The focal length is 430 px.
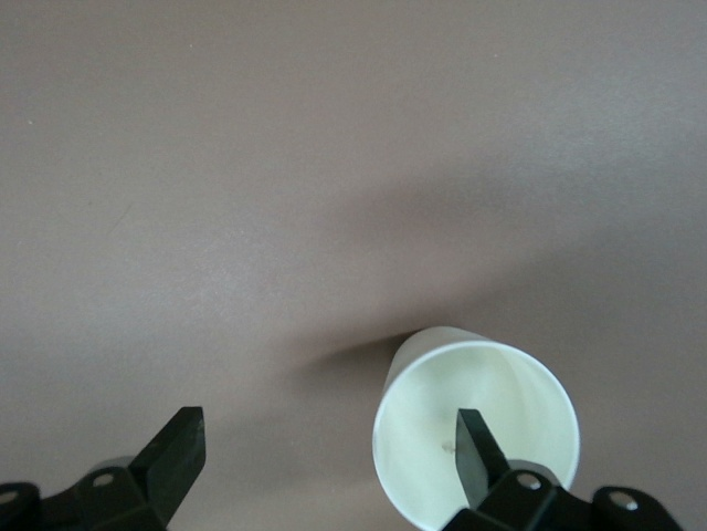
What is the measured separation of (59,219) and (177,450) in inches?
6.88

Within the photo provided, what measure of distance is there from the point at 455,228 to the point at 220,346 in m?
0.15

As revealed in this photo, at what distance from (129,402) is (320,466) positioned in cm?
11.5

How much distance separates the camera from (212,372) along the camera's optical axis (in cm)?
24.1

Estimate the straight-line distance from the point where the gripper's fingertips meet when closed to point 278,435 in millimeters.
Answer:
91

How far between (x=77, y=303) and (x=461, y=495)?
22.4 centimetres

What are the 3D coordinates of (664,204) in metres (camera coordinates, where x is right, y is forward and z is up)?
(0.169, 0.234, 0.036)

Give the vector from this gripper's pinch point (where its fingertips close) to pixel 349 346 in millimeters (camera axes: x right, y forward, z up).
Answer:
(6, 75, 20)

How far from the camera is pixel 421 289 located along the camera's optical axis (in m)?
0.24

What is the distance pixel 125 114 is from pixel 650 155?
0.29 m

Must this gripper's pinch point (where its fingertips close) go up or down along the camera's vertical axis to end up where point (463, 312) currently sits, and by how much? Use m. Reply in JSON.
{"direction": "up", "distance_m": 0.039}

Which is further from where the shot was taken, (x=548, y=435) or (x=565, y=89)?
(x=565, y=89)

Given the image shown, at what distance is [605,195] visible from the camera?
0.766 ft

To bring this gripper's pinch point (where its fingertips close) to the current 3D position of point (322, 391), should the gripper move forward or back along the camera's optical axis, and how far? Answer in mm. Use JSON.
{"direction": "forward", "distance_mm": 76}

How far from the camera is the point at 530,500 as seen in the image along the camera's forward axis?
0.10m

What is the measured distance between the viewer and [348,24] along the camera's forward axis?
0.754ft

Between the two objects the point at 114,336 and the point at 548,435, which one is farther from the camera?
the point at 114,336

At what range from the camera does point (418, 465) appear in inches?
7.82

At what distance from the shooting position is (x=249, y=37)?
23.1 cm

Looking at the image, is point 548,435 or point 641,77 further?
point 641,77

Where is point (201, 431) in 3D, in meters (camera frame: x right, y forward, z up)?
(-0.055, 0.151, -0.057)

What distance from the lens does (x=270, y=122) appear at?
0.23m

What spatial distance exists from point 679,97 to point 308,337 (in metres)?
0.24

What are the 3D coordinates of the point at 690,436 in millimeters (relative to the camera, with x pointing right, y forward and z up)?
(189, 240, -94)

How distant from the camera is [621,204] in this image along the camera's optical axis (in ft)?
0.77
